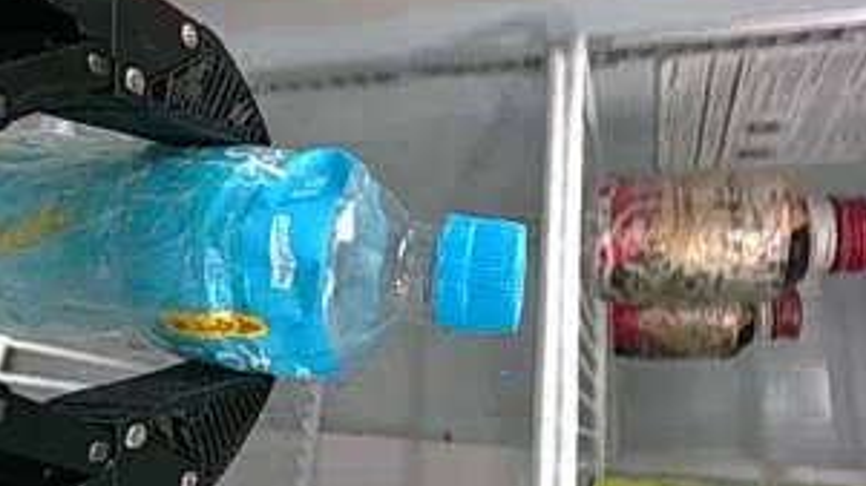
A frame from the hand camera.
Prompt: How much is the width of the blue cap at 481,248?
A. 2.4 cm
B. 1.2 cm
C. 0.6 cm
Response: A

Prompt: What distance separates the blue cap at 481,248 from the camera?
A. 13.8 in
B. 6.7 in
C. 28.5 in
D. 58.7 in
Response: B

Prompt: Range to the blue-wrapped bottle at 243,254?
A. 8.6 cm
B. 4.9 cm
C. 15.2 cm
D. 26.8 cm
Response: C

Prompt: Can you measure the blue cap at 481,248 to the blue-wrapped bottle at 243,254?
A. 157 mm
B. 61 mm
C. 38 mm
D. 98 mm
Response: B

